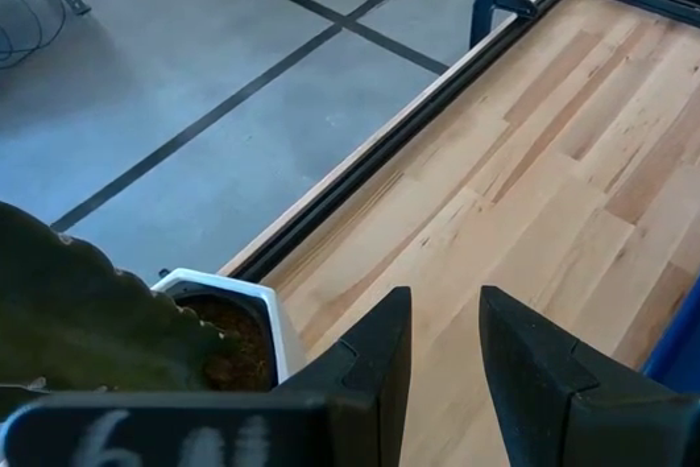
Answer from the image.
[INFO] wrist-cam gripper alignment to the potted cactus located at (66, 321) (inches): 5.6 to the left and 1.3 down
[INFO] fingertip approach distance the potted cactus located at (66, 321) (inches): 1.8
